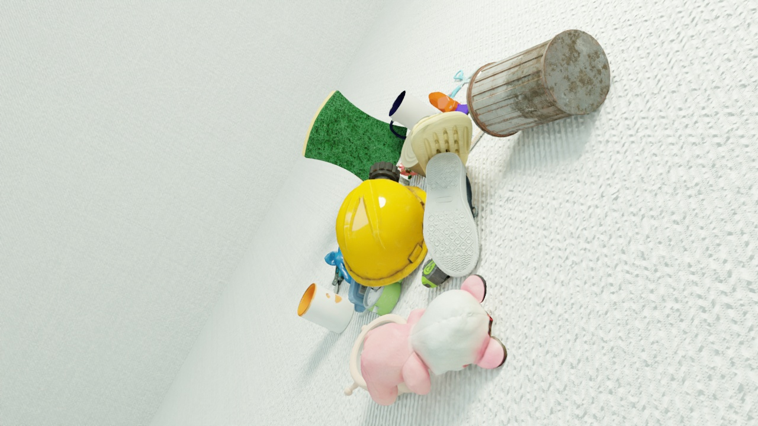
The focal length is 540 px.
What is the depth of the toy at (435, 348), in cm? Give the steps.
Edge pixels: (350, 373), (492, 319)
True size across the view ≈ 21.6 cm
Size in pixels = √((492 - 350)² + (373 - 319)²) = 152 px
Depth = focal length × true size / size in pixels = 540 × 21.6 / 152 = 76.7 cm
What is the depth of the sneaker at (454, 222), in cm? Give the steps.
Edge pixels: (436, 154), (461, 277)
True size across the view ≈ 21.7 cm
Size in pixels = √((461 - 436)² + (277 - 154)²) = 126 px
Depth = focal length × true size / size in pixels = 540 × 21.7 / 126 = 93.0 cm
